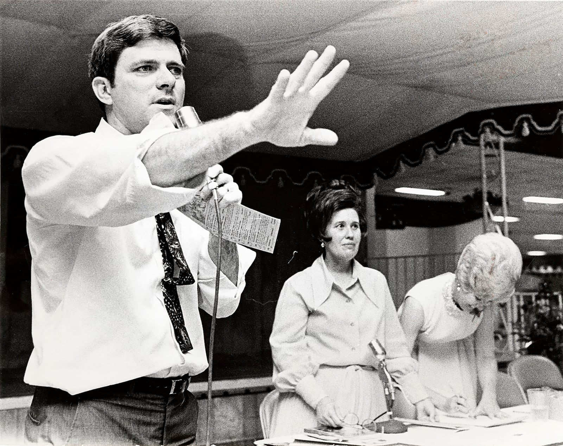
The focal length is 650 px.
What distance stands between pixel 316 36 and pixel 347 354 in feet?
3.29

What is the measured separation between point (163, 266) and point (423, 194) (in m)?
1.10

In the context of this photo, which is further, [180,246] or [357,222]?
[357,222]

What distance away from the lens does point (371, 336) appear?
6.86 feet

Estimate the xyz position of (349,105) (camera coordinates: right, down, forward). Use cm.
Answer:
(22, -38, 209)

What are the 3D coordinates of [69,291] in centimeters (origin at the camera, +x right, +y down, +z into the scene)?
(-45, 15, 138)

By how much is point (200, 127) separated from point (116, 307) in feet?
1.73

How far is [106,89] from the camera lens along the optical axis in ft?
5.30

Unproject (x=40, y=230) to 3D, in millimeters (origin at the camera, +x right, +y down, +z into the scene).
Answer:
(-508, 15, 1366)

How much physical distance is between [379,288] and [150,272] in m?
0.93

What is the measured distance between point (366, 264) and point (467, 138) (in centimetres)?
62

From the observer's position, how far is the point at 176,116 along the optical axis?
4.49 ft

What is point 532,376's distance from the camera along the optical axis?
2.28 meters

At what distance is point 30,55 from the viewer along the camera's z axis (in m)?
1.81

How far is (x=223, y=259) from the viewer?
5.26 ft

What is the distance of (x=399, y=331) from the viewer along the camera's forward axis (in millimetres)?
2174

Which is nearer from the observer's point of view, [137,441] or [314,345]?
[137,441]

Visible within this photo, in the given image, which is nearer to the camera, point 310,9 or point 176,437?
point 176,437

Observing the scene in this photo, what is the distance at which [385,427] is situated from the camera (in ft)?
6.27

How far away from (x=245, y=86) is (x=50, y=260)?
33.9 inches

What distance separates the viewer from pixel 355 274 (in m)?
2.09
